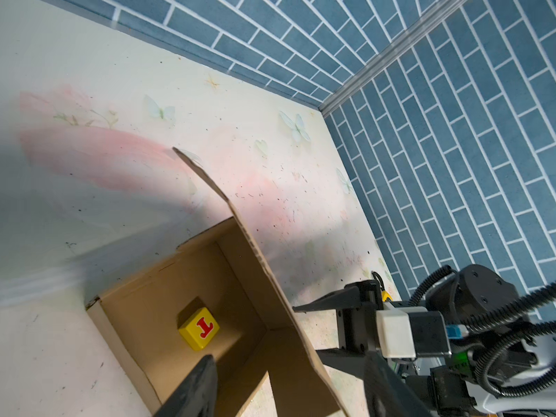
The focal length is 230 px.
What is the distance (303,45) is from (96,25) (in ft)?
1.33

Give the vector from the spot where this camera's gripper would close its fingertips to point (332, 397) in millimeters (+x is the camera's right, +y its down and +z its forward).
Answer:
(37, 73, 73)

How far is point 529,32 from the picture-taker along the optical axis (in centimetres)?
56.2

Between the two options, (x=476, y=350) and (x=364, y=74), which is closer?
(x=476, y=350)

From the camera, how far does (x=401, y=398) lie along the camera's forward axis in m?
0.06

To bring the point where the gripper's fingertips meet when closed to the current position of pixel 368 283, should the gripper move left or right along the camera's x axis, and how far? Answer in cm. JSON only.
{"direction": "right", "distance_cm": 9.9}

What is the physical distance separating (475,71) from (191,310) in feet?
2.78

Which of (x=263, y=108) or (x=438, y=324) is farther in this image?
(x=263, y=108)

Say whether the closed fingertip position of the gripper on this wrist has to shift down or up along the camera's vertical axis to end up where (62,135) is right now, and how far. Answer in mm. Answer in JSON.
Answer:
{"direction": "up", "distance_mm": 127}

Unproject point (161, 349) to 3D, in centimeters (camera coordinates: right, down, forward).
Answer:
(-11.5, 13.2, 23.0)

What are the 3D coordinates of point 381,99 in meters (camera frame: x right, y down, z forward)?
(0.337, -0.326, 0.770)

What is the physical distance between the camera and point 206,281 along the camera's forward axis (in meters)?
0.29

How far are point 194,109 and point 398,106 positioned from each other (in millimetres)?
638

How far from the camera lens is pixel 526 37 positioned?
1.854 feet

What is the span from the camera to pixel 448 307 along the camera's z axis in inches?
8.43

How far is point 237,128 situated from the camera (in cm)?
46.0

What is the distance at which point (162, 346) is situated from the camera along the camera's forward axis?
23.1 cm

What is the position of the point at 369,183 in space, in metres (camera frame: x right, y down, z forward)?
(0.325, -0.078, 0.821)

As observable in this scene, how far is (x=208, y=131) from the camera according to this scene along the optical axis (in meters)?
0.40

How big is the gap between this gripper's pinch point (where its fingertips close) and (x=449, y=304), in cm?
19.7

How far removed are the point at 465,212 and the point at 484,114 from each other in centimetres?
25.0

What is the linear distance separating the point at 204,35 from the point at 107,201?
0.35 meters

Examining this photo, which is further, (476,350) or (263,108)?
(263,108)

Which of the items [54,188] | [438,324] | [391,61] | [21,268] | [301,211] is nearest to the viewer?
[438,324]

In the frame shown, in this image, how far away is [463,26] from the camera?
633mm

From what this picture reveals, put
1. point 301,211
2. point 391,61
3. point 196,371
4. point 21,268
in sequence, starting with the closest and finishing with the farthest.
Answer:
point 196,371 → point 21,268 → point 301,211 → point 391,61

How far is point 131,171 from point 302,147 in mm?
423
